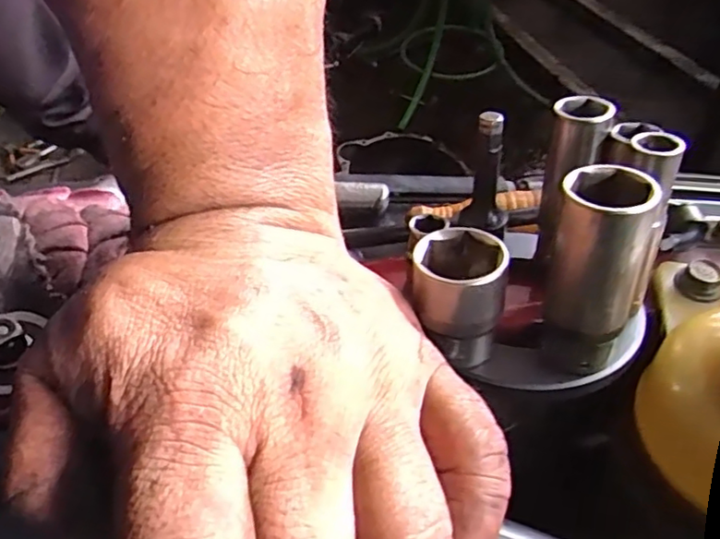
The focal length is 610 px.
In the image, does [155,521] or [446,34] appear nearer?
[155,521]

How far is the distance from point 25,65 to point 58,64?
5.0 centimetres

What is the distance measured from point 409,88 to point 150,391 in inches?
88.48

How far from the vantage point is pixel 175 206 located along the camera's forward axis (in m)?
0.17

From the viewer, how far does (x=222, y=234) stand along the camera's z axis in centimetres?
16.8

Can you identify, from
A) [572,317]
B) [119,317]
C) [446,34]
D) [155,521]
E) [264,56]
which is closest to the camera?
[155,521]

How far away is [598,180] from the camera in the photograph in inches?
6.92

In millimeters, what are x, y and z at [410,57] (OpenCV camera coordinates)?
(193, -813, 2351)

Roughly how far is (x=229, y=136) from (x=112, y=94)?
32 millimetres

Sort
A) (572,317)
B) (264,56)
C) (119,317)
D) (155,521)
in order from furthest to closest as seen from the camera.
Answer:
1. (572,317)
2. (264,56)
3. (119,317)
4. (155,521)

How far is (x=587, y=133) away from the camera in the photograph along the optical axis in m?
0.20

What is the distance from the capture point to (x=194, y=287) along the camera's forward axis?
15.0 centimetres

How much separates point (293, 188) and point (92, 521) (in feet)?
0.33

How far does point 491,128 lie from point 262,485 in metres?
0.14

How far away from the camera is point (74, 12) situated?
15.9cm

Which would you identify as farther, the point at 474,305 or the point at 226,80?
the point at 474,305

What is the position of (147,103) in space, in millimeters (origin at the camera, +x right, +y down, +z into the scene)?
(-55, -43, 158)

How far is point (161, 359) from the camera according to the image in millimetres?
133

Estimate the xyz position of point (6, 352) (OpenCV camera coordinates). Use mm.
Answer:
(-111, 26, 193)

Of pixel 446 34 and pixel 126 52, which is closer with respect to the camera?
pixel 126 52

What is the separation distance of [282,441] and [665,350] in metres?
0.15

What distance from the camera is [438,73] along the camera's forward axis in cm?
219.0

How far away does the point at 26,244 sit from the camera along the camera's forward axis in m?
0.22
